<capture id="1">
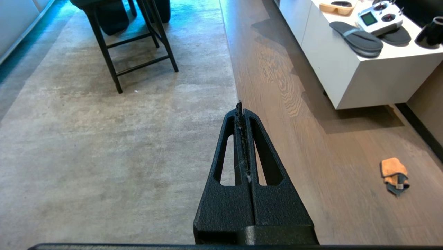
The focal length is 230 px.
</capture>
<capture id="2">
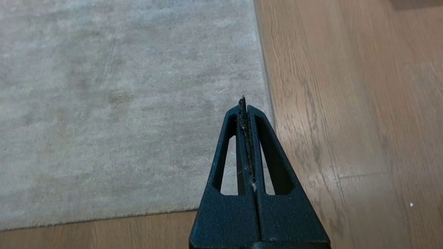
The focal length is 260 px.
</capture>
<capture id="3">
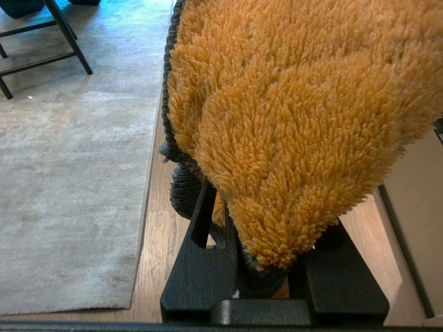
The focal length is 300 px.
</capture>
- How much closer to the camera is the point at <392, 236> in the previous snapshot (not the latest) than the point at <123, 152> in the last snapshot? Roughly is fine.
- 0.68 m.
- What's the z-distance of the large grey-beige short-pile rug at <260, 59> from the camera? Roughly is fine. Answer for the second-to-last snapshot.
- About 0.77 m.
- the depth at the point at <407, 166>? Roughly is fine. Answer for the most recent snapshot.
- About 0.93 m.
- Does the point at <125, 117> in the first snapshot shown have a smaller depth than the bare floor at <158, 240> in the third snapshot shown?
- No.
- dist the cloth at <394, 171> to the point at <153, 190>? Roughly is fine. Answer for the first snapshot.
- About 1.11 m.
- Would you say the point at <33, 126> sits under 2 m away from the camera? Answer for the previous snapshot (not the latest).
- Yes.
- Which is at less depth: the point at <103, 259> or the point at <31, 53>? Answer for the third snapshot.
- The point at <103, 259>.
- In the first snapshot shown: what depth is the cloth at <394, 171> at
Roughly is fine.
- About 1.00 m.
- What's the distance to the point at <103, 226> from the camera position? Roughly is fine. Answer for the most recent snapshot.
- About 1.10 m.
